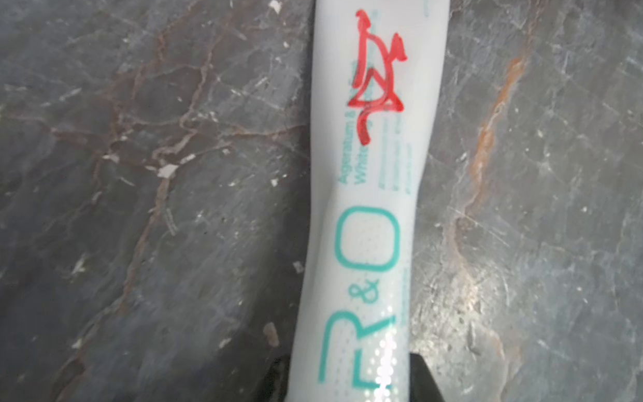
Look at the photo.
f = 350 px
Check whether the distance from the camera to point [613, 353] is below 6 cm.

No

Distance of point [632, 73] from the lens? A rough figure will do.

Around 14 cm

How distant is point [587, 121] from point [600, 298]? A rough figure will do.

Around 6 cm

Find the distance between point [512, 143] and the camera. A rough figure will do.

Around 12 cm

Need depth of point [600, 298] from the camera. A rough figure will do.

Around 12 cm

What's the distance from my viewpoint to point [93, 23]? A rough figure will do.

Around 11 cm

